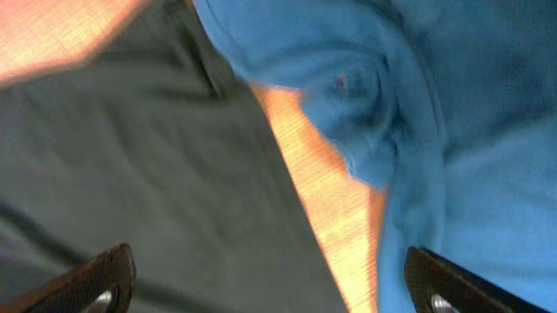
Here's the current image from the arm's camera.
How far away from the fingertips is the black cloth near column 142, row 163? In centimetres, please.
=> 23 cm
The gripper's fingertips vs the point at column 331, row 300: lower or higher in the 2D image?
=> higher
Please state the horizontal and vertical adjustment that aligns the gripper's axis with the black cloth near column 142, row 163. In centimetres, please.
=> left by 13 cm; down by 5 cm
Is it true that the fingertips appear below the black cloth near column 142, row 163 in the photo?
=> yes
